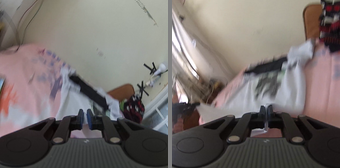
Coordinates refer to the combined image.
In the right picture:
closer to viewer the surface at column 241, row 23 vs the surface at column 191, row 56 = The surface at column 241, row 23
the surface at column 325, row 0 camera distance = 0.238m
the surface at column 335, row 121 vs the surface at column 194, row 89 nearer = The surface at column 335, row 121
distance the surface at column 194, row 89 to the surface at column 202, row 25 = 0.618m
range to the surface at column 277, row 47 = 0.640m
camera range to the surface at column 202, row 25 = 0.826m
